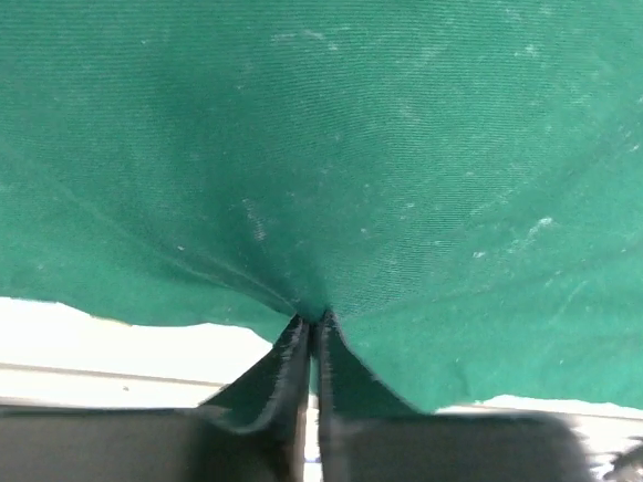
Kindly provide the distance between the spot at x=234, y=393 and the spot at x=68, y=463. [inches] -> roughly 2.0 inches
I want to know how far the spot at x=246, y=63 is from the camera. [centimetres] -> About 10.3 centimetres from the camera.
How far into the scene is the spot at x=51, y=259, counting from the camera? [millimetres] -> I'd estimate 137 millimetres.
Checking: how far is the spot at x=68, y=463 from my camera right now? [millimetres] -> That's 31 millimetres.
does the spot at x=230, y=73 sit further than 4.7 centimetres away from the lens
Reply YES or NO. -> YES
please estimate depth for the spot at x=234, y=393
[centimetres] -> It's about 8.0 centimetres away.
